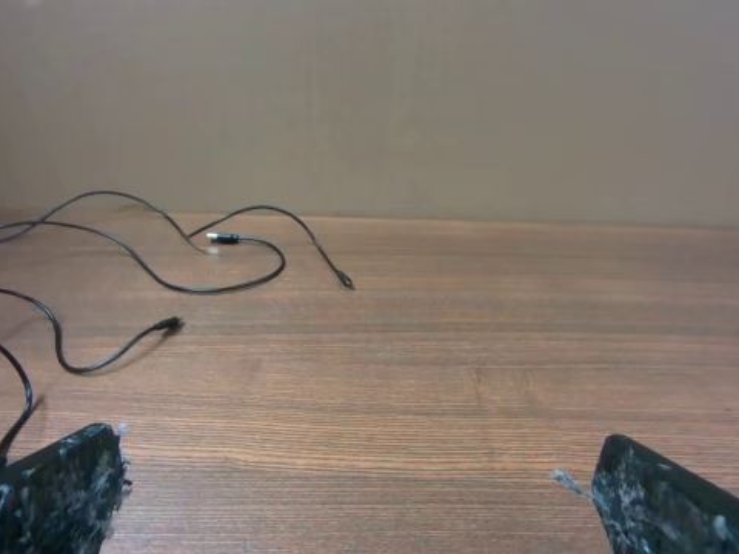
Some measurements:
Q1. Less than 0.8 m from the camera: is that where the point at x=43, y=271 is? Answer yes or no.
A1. yes

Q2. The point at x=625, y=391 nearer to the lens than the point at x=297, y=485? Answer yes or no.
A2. no

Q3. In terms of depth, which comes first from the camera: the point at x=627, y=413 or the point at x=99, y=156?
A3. the point at x=627, y=413

